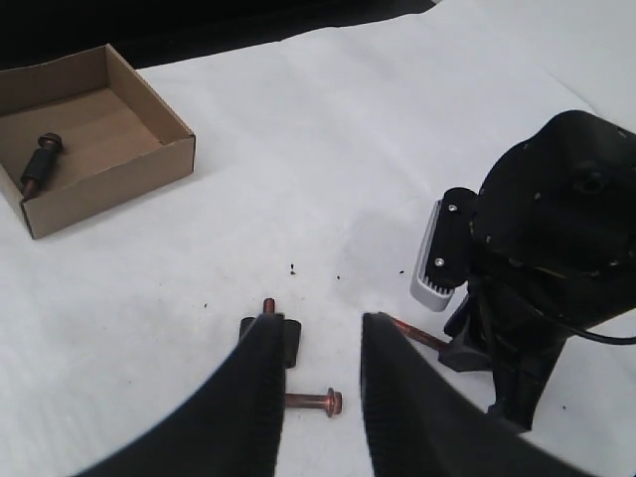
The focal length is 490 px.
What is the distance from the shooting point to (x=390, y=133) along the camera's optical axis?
0.58 metres

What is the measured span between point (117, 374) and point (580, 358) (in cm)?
39.0

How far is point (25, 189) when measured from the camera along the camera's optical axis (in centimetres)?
41.4

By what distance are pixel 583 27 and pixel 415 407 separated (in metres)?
0.79

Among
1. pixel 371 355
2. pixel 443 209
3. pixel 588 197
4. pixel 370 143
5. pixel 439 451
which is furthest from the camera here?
pixel 370 143

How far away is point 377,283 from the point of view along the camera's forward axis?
44.4 cm

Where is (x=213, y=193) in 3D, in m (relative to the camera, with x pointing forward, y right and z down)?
(0.466, -0.100, -0.023)

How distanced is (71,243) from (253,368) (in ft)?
1.19

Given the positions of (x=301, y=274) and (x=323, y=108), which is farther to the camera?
(x=323, y=108)

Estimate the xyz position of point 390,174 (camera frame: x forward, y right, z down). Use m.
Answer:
(0.539, 0.079, -0.047)

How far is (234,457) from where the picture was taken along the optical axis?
6.3 cm

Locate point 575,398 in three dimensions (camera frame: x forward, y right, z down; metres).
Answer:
(0.419, 0.217, 0.154)

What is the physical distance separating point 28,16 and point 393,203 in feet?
1.42

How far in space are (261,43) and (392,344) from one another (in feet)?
2.03

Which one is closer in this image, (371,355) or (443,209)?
(371,355)

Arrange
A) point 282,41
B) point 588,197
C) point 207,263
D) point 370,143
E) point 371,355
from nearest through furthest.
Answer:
1. point 371,355
2. point 588,197
3. point 207,263
4. point 370,143
5. point 282,41

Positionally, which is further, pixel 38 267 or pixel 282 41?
pixel 282 41

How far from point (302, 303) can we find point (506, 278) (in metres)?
0.19

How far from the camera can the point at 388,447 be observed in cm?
8.6

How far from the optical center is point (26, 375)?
332 mm

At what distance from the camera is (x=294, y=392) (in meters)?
0.37

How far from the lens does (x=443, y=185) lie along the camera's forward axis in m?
0.55

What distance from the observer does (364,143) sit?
1.840 feet
